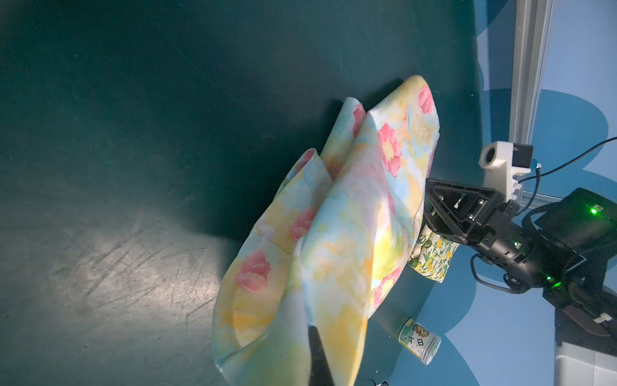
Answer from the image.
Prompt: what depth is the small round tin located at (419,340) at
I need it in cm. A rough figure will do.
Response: Approx. 60 cm

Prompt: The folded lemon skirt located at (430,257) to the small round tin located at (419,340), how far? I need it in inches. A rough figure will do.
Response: Approx. 11 in

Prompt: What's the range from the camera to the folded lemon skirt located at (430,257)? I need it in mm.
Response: Approx. 476 mm

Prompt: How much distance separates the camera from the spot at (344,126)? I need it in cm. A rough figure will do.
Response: Approx. 22 cm

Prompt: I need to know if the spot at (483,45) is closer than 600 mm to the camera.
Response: Yes

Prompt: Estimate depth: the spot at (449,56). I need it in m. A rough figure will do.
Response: Approx. 0.33 m

